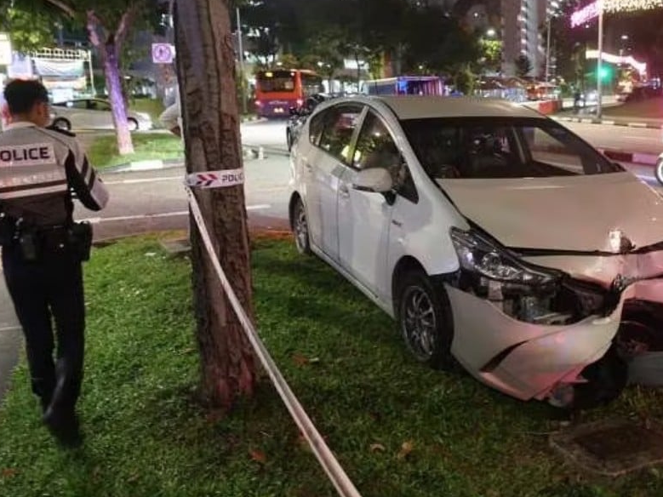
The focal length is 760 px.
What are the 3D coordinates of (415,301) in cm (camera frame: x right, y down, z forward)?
(51, 32, 453)

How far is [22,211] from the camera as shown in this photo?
3.69 metres

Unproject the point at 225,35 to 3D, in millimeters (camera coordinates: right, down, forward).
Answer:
(-512, -1041, 3743)

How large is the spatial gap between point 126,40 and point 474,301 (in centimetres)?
1717

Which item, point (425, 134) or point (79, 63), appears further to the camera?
point (79, 63)

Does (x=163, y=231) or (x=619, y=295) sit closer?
(x=619, y=295)

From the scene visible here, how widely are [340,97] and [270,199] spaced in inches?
211

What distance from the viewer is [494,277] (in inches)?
150

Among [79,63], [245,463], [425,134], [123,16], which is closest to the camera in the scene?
[245,463]

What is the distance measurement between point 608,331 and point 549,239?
58 cm

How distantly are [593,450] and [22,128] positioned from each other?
3103 mm

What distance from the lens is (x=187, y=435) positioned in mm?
3831

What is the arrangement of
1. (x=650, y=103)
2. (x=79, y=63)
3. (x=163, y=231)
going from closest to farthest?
(x=163, y=231), (x=650, y=103), (x=79, y=63)

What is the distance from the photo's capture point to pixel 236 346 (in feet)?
13.2

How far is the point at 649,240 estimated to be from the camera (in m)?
4.01

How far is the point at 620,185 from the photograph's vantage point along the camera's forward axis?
4.69 meters

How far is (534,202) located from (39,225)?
8.58ft

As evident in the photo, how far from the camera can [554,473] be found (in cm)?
339

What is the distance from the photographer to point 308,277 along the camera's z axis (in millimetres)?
6563

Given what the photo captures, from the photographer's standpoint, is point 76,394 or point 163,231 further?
point 163,231

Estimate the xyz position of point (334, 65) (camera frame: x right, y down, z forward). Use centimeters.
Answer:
(29, -1385, 5725)

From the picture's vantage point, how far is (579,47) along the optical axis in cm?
7477

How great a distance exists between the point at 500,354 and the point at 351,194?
2098 mm
